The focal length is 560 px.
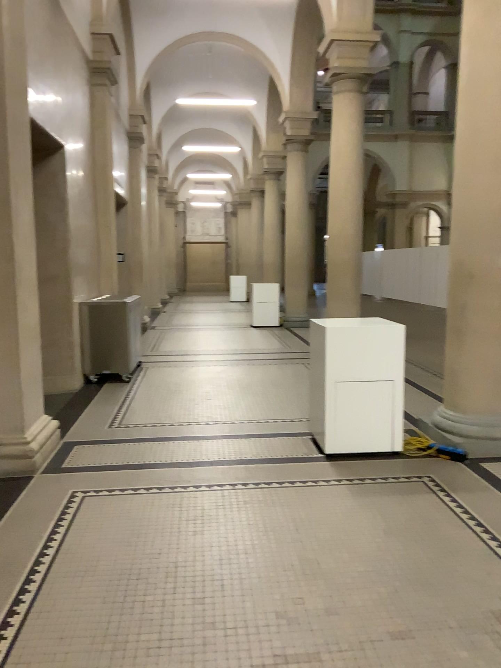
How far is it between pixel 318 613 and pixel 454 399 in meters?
2.60

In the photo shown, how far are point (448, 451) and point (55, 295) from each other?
11.4ft

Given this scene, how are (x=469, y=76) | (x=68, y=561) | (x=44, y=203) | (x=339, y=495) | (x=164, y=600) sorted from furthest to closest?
(x=44, y=203)
(x=469, y=76)
(x=339, y=495)
(x=68, y=561)
(x=164, y=600)

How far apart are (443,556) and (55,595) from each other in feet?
6.12

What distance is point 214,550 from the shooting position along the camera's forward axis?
9.30 ft

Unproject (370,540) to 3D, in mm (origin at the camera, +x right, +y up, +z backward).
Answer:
(630, -1101, -2938)

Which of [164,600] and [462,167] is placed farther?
[462,167]

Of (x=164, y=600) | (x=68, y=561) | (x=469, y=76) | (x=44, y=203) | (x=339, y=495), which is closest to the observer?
(x=164, y=600)

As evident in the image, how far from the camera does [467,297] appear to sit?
4266 mm

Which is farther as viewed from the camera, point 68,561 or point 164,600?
point 68,561

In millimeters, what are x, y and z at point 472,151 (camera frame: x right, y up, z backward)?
(1652, 1352, -4156)

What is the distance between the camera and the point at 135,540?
2.94 m

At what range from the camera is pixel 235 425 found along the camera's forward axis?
480cm

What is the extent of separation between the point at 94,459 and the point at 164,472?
2.02 ft

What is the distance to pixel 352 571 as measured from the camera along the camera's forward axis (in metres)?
2.64

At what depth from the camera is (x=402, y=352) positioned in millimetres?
4172

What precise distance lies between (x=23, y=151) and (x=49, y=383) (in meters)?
2.00

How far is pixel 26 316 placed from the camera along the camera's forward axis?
12.9 feet

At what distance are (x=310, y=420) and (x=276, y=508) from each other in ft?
5.09

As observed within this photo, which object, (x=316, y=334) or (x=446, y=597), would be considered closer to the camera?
(x=446, y=597)

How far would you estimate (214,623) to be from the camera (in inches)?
89.5

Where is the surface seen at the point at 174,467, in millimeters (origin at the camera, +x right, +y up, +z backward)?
(-552, -971, -3994)

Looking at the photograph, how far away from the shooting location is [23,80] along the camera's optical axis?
396 centimetres
